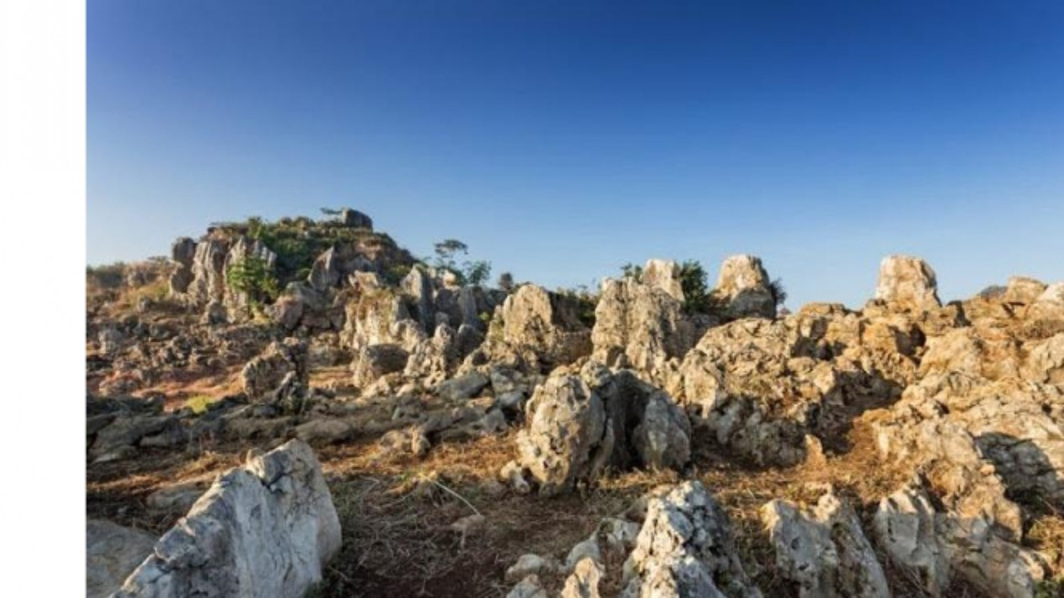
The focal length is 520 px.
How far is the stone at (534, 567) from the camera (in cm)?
353.3
